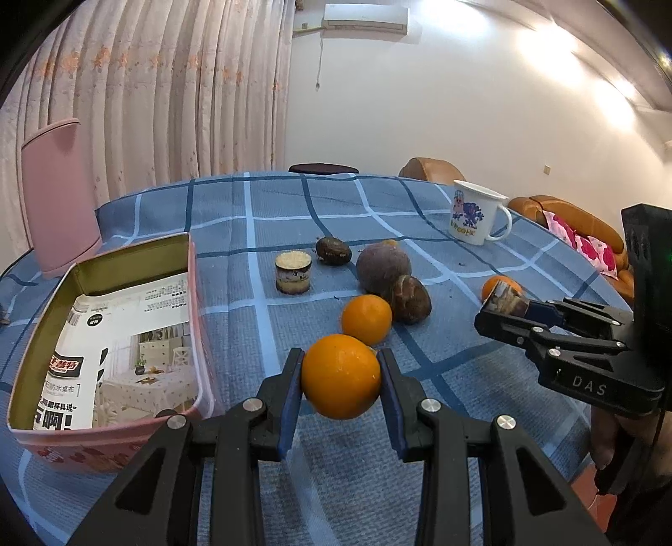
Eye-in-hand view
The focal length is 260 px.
Depth of the open pink tin seen at x=195, y=303 from the viewer?
A: 142 mm
B: 306 mm
Answer:
A
What's farther from the viewpoint: the spot at x=248, y=121 or the spot at x=124, y=264?
A: the spot at x=124, y=264
B: the spot at x=248, y=121
Answer:
B
Of the two, the dark fruit seen at x=333, y=251 and the spot at x=512, y=117, which is closest to the camera?
A: the dark fruit seen at x=333, y=251
B: the spot at x=512, y=117
Answer:
A
Can you tell how far the spot at x=243, y=405 is from the camera?
A: 196 mm
B: 46 mm
C: 121 mm
D: 74 mm
Answer:
D
